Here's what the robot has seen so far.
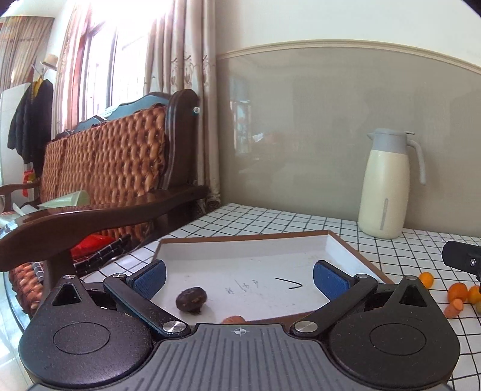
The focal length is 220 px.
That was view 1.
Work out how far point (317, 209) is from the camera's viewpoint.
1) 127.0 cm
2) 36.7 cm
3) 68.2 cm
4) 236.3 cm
3
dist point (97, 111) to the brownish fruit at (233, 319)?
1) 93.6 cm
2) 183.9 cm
2
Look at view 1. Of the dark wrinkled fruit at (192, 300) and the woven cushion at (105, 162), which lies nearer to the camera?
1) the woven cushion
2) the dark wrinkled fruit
2
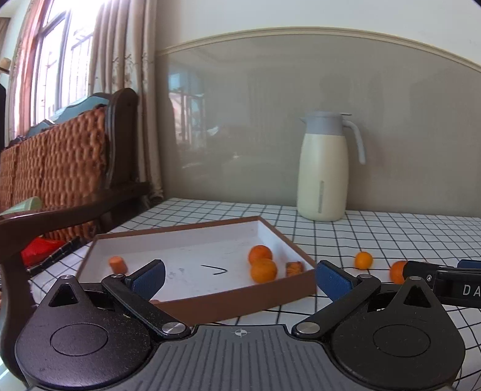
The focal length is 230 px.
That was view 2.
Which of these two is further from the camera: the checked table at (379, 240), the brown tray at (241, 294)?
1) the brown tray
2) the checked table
2
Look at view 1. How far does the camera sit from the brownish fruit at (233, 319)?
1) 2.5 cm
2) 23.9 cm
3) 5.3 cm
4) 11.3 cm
2
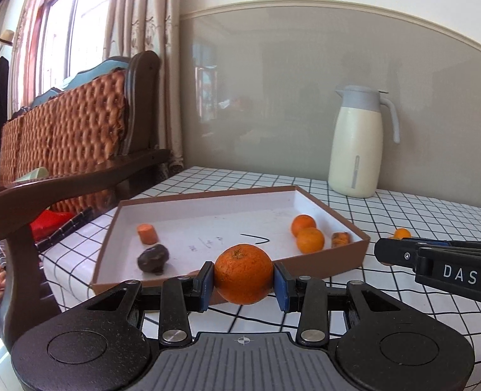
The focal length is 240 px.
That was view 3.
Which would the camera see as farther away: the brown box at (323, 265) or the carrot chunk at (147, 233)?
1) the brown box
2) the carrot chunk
2
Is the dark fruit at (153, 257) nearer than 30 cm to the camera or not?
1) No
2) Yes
2
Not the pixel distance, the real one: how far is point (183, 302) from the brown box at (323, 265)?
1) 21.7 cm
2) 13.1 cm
1
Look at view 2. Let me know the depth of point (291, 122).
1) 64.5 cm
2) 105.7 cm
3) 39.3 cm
1
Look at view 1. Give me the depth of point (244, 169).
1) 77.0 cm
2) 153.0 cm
1
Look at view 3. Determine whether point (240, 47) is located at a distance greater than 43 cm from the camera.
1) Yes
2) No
1
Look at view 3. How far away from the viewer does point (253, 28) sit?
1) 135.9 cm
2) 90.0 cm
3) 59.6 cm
3
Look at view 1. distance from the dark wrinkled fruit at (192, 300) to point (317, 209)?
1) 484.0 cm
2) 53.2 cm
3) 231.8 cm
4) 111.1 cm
2
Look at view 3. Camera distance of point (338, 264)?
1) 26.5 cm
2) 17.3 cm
1
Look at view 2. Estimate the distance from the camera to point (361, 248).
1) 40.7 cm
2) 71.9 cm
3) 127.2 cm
1
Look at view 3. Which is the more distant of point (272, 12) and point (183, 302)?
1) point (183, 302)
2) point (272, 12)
2
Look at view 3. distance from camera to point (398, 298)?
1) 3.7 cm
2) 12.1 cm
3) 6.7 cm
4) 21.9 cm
4
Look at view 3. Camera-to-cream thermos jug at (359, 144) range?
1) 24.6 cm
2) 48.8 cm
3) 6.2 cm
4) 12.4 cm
2
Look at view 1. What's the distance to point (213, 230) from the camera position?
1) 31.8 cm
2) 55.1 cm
2
